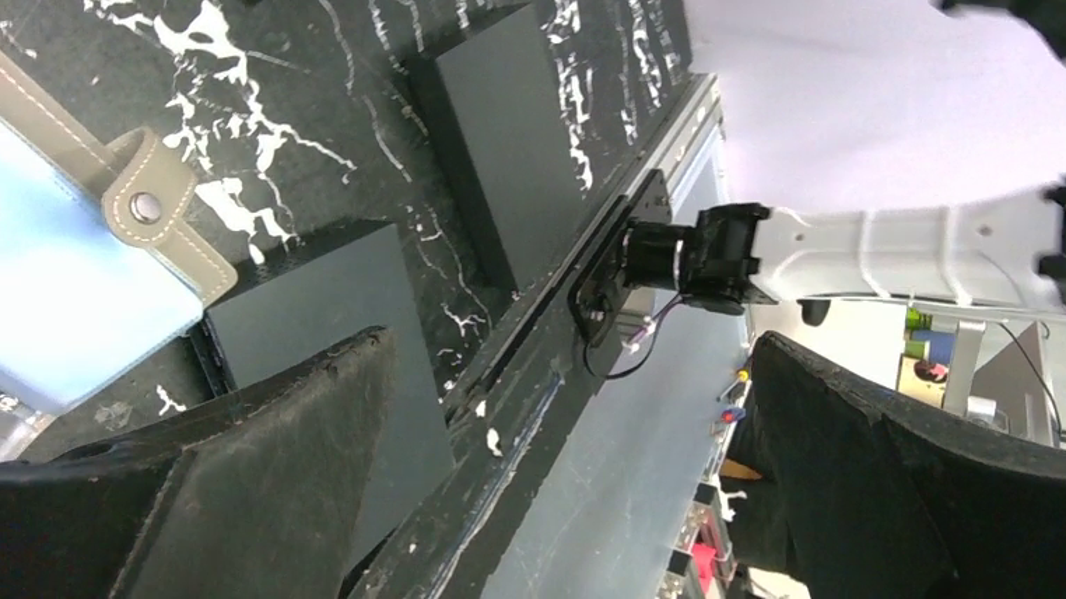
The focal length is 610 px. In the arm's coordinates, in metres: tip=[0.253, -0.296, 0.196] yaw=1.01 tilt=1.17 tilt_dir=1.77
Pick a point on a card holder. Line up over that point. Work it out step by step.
Card holder: pixel (111, 273)
Spot straight below the gripper: (217, 275)
Error right in the image ≈ -0.034 m
Error up in the image ≈ 0.007 m
Image right, in the arm's axes = (cos(yaw), sin(yaw)) = (cos(1.01), sin(1.01)) = (0.532, 0.847)
Image up, in the arm's axes = (-sin(yaw), cos(yaw)) = (-0.847, 0.532)
Move = error right × image right + error up × image up = -0.034 × (0.532, 0.847) + 0.007 × (-0.847, 0.532) = (-0.024, -0.025) m
Goal = tip + move = (0.253, -0.296) + (-0.024, -0.025) = (0.229, -0.321) m
Length of the move = √((-0.024)² + (-0.025)²) = 0.035 m
Lined up to begin with (within 0.02 m)? 0.035 ≥ 0.02, so no
